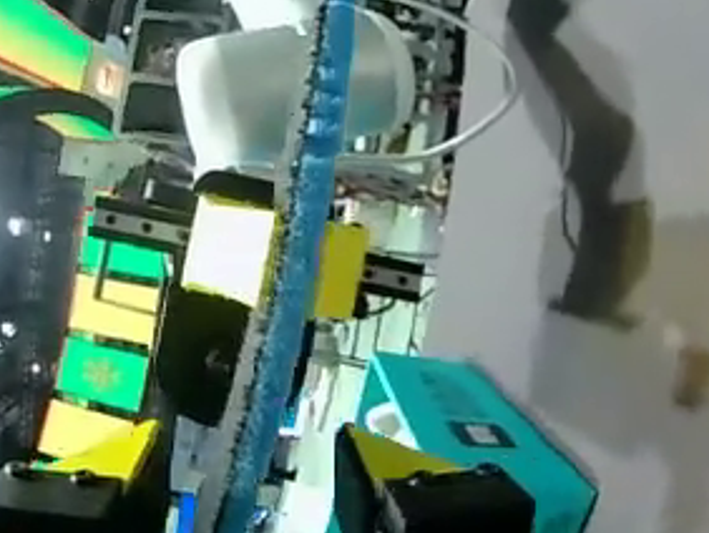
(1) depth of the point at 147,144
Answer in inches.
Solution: about 88 in
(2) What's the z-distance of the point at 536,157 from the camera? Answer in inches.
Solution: about 23 in
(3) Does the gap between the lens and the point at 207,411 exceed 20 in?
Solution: no
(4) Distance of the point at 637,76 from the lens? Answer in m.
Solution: about 0.39 m
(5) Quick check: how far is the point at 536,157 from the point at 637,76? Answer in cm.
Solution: about 21 cm
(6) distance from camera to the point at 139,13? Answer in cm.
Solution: about 211 cm
